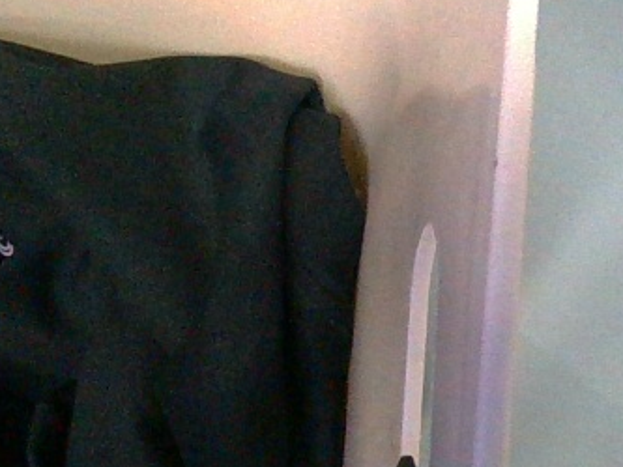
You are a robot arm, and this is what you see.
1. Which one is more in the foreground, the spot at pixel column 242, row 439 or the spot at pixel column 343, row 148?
the spot at pixel column 242, row 439
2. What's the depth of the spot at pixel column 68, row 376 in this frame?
221 mm
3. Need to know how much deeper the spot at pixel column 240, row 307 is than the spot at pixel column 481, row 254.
125 mm
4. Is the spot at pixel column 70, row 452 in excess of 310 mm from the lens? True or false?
false
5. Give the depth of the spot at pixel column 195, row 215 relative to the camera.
215 mm
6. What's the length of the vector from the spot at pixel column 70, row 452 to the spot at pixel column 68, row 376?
26 mm
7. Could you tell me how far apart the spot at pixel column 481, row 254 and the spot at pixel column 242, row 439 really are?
129 mm
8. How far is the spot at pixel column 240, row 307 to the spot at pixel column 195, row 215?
33 mm
